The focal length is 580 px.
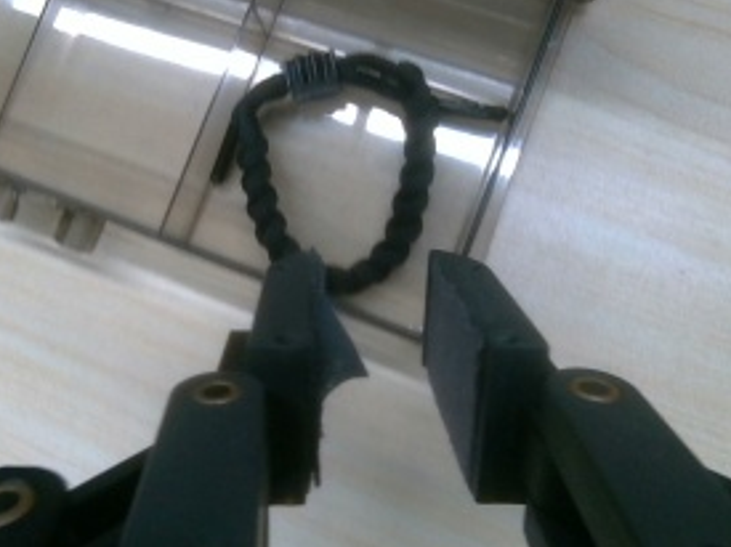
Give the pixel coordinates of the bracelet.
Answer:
(333, 168)

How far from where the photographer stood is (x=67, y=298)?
0.162m

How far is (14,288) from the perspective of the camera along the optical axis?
0.536 ft

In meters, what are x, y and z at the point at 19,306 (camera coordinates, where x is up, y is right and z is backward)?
(-0.010, -0.102, -0.163)

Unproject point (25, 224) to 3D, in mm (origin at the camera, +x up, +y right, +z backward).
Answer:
(13, -92, -148)

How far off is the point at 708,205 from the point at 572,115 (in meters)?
0.041

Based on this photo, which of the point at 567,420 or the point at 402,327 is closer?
the point at 567,420

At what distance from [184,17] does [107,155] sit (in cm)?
4.8

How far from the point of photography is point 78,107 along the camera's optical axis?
0.549 feet

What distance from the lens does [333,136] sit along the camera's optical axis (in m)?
0.162

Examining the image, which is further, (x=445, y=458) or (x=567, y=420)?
(x=445, y=458)

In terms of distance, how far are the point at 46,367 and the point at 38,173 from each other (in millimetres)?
58

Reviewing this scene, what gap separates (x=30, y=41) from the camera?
6.70 inches

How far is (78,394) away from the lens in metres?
0.159

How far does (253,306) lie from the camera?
0.520ft

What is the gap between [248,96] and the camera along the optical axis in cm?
15.8

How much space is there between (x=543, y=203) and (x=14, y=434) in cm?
16.2

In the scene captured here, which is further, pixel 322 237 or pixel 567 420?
pixel 322 237
